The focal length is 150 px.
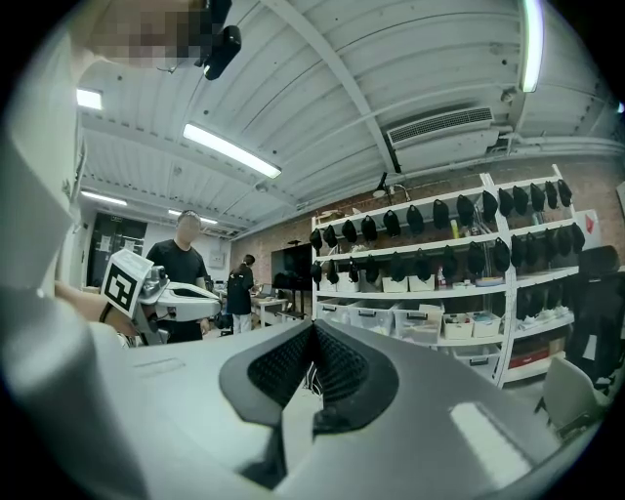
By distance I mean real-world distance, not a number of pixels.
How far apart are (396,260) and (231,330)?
2.867 metres

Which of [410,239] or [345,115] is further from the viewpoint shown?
[410,239]

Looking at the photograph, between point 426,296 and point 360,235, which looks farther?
point 360,235

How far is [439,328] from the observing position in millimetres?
852

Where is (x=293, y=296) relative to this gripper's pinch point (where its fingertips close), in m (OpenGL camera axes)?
(-0.371, -0.784, -2.394)

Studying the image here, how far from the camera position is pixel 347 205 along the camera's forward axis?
2399mm

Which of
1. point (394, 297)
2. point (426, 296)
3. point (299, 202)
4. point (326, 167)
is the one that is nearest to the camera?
point (426, 296)

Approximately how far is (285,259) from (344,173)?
178.8 cm

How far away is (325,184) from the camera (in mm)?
2616

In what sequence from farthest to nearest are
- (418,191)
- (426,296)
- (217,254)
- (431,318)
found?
1. (217,254)
2. (418,191)
3. (426,296)
4. (431,318)

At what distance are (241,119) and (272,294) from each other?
3033 millimetres

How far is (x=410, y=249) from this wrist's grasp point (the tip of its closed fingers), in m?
1.359

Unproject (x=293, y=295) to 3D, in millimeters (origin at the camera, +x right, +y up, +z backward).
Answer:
(-378, -819, -2502)

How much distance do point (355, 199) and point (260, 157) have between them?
61.40 inches

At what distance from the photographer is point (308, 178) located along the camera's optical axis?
2445 mm

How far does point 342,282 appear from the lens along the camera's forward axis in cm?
159.5

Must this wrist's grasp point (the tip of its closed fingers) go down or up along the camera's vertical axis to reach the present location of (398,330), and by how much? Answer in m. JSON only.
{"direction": "down", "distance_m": 0.657}

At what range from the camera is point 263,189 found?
6.809 ft

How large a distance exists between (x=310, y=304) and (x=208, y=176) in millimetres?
2942

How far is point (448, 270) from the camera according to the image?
3.012 ft

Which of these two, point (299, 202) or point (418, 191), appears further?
point (299, 202)

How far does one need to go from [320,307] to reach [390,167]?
2.095m

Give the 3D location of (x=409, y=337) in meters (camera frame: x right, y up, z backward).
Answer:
(0.796, -0.747, -1.006)

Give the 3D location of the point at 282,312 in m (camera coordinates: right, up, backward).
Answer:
(-0.534, -1.064, -2.295)

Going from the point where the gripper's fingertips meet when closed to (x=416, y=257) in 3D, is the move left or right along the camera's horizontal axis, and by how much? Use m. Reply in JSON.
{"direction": "right", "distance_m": 0.853}

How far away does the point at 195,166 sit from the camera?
6.105 feet

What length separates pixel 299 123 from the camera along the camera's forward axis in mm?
1375
